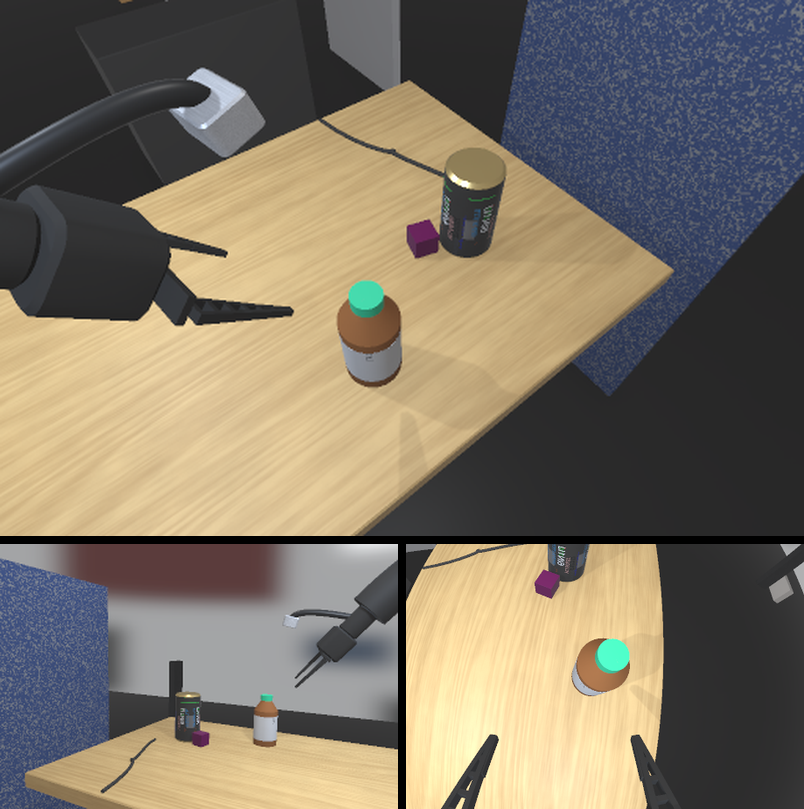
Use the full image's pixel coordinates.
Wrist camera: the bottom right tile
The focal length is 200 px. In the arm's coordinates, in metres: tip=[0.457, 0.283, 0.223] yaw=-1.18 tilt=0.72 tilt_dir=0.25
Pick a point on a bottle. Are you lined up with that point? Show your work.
Bottle: pixel (606, 661)
Where the gripper would land, going straight down: (559, 721)
Offset right in the picture ≈ 0.041 m
Offset up in the picture ≈ 0.060 m
Picture right, in the arm's axes = (cos(yaw), sin(yaw)) = (cos(-1.18), sin(-1.18)) = (0.381, -0.925)
Picture up, in the arm's axes = (-sin(yaw), cos(yaw)) = (0.925, 0.381)
Move = offset right · picture right + offset up · picture up = 0.041 · (0.381, -0.925) + 0.060 · (0.925, 0.381) = (0.071, -0.015) m
Goal = tip + move = (0.457, 0.283) + (0.071, -0.015) = (0.528, 0.268) m
Length of the move = √(0.071² + (-0.015)²) = 0.073 m
Lined up (within 0.02 m)? 0.073 ≥ 0.02, so no
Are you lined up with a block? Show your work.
Block: pixel (547, 584)
Where the gripper would land, going straight down: (559, 721)
Offset right in the picture ≈ -0.023 m
Offset up in the picture ≈ 0.207 m
Picture right, in the arm's axes = (cos(yaw), sin(yaw)) = (cos(-1.18), sin(-1.18)) = (0.381, -0.925)
Picture up, in the arm's axes = (-sin(yaw), cos(yaw)) = (0.925, 0.381)
Move = offset right · picture right + offset up · picture up = -0.023 · (0.381, -0.925) + 0.207 · (0.925, 0.381) = (0.183, 0.100) m
Goal = tip + move = (0.457, 0.283) + (0.183, 0.100) = (0.640, 0.383) m
Length of the move = √(0.183² + 0.100²) = 0.209 m
Lined up (within 0.02 m)? 0.209 ≥ 0.02, so no
